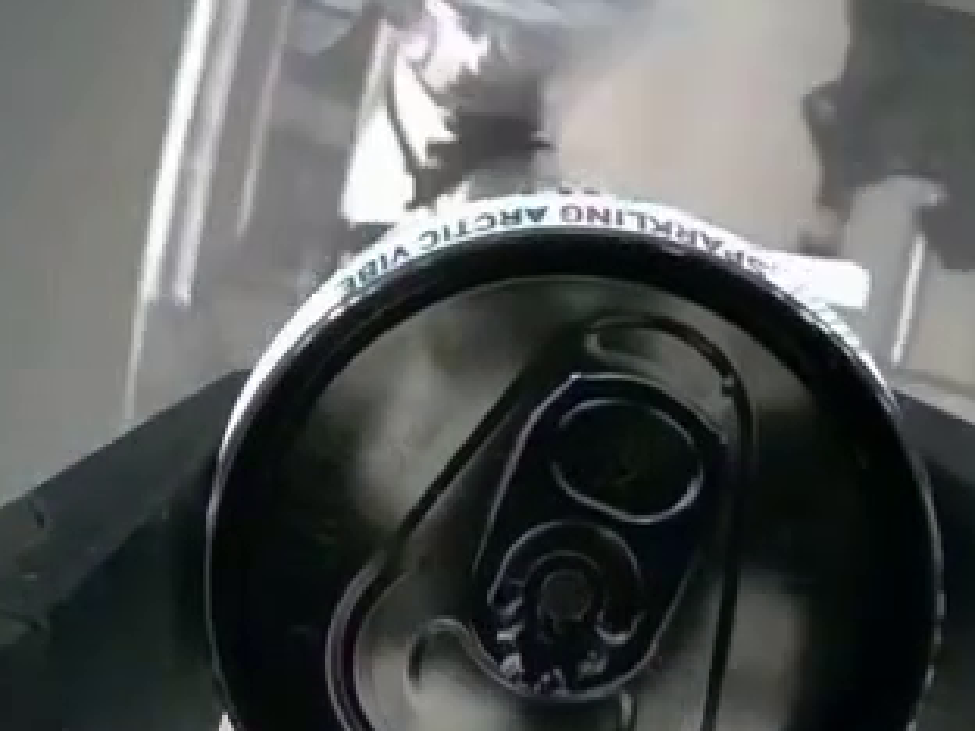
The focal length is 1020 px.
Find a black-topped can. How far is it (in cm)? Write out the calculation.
Position in the image: (576, 554)
Edge pixels: (214, 493), (926, 493)
Apparent size = 926 − 214 = 712 px
True size ≈ 5.4 cm
Depth = focal length × true size ÷ apparent size = 1020 × 5.4 ÷ 712 = 7.7 cm
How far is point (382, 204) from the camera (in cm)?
23.8
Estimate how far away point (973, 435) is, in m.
0.085
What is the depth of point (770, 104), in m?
0.237
